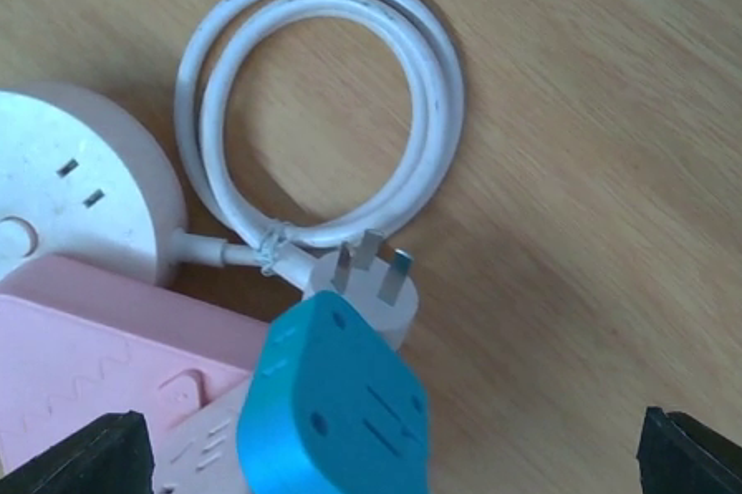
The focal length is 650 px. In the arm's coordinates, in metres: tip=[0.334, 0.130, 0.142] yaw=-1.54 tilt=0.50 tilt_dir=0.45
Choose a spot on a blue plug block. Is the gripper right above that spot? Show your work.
Blue plug block: at (333, 418)
Spot straight below the gripper: (479, 316)
Error right in the picture: about -0.024 m
Error up in the picture: about -0.011 m
Picture right, in the arm's axes = (cos(yaw), sin(yaw)) = (cos(-1.54), sin(-1.54)) = (0.031, -1.000)
Picture up, in the arm's axes = (-sin(yaw), cos(yaw)) = (1.000, 0.031)
Move = error right * picture right + error up * picture up = -0.024 * (0.031, -1.000) + (-0.011) * (1.000, 0.031) = (-0.012, 0.024) m
Target = tip + move = (0.334, 0.130) + (-0.012, 0.024) = (0.322, 0.154) m
Distance to move = sqrt((-0.012)^2 + 0.024^2) = 0.027 m
Lined up (within 0.02 m)? 0.027 >= 0.02, so no
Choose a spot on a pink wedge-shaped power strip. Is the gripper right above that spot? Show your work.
Pink wedge-shaped power strip: at (75, 343)
Spot straight below the gripper: (479, 316)
Error right in the picture: about -0.116 m
Error up in the picture: about -0.004 m
Picture right, in the arm's axes = (cos(yaw), sin(yaw)) = (cos(-1.54), sin(-1.54)) = (0.031, -1.000)
Picture up, in the arm's axes = (-sin(yaw), cos(yaw)) = (1.000, 0.031)
Move = error right * picture right + error up * picture up = -0.116 * (0.031, -1.000) + (-0.004) * (1.000, 0.031) = (-0.008, 0.116) m
Target = tip + move = (0.334, 0.130) + (-0.008, 0.116) = (0.326, 0.246) m
Distance to move = sqrt((-0.008)^2 + 0.116^2) = 0.116 m
Lined up (within 0.02 m)? 0.116 >= 0.02, so no
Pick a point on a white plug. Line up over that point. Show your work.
White plug: at (378, 285)
Spot straight below the gripper: (479, 316)
Error right in the picture: about -0.029 m
Error up in the picture: about 0.013 m
Picture right, in the arm's axes = (cos(yaw), sin(yaw)) = (cos(-1.54), sin(-1.54)) = (0.031, -1.000)
Picture up, in the arm's axes = (-sin(yaw), cos(yaw)) = (1.000, 0.031)
Move = error right * picture right + error up * picture up = -0.029 * (0.031, -1.000) + 0.013 * (1.000, 0.031) = (0.012, 0.029) m
Target = tip + move = (0.334, 0.130) + (0.012, 0.029) = (0.346, 0.159) m
Distance to move = sqrt(0.012^2 + 0.029^2) = 0.031 m
Lined up to begin with (within 0.02 m)? 0.031 >= 0.02, so no
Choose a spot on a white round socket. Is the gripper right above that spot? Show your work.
White round socket: at (2, 178)
Spot straight below the gripper: (479, 316)
Error right in the picture: about -0.153 m
Error up in the picture: about 0.048 m
Picture right, in the arm's axes = (cos(yaw), sin(yaw)) = (cos(-1.54), sin(-1.54)) = (0.031, -1.000)
Picture up, in the arm's axes = (-sin(yaw), cos(yaw)) = (1.000, 0.031)
Move = error right * picture right + error up * picture up = -0.153 * (0.031, -1.000) + 0.048 * (1.000, 0.031) = (0.043, 0.154) m
Target = tip + move = (0.334, 0.130) + (0.043, 0.154) = (0.377, 0.284) m
Distance to move = sqrt(0.043^2 + 0.154^2) = 0.160 m
Lined up (within 0.02 m)? 0.160 >= 0.02, so no
